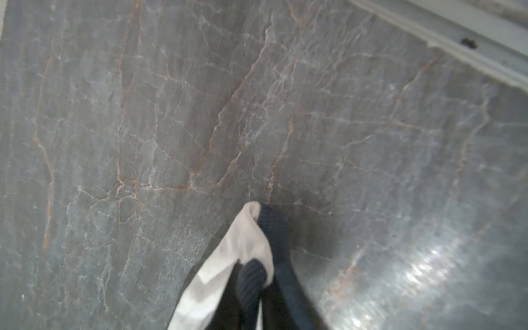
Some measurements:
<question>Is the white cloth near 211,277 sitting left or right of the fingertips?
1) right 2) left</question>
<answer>2</answer>
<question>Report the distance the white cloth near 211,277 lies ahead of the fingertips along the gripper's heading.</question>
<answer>14 millimetres.</answer>
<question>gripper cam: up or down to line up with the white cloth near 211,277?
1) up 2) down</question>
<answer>2</answer>
